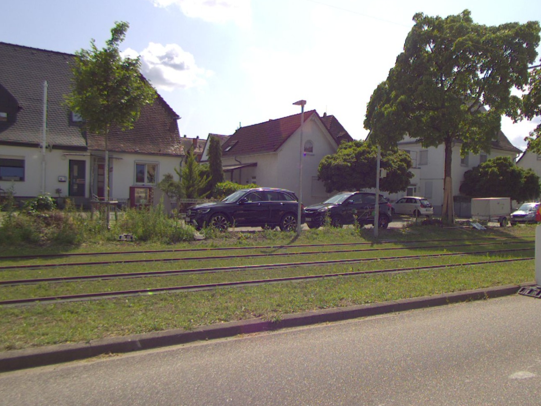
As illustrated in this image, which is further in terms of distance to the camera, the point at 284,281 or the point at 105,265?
the point at 105,265

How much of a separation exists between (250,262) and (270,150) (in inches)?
888

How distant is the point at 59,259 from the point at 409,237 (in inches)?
482

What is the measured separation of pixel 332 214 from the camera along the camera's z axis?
60.0 ft

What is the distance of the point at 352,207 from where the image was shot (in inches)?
743

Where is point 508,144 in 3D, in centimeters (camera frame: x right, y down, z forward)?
(2493, -593, 4474)

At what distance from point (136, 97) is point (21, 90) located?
55.4ft

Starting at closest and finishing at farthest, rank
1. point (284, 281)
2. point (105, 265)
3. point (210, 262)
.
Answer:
point (284, 281)
point (105, 265)
point (210, 262)

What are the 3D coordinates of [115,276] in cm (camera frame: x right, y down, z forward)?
(-287, 132, 833)

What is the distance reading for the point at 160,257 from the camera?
1069cm

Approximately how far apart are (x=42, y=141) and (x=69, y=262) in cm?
1730

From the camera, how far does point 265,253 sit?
11428mm

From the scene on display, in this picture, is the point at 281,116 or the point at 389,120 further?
the point at 281,116

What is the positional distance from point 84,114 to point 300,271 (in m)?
8.26

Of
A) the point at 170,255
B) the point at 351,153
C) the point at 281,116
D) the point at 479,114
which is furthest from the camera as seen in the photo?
the point at 281,116

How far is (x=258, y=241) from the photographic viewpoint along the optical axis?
14228mm

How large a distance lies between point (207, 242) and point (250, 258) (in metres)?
3.01

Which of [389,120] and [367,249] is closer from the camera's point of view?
[367,249]

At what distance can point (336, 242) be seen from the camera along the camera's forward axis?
14.6 meters

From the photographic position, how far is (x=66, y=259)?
1032cm

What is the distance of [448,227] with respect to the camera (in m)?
20.4

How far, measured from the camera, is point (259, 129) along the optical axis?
1509 inches

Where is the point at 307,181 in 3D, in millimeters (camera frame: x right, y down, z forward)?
(2885, -1625, 34022)
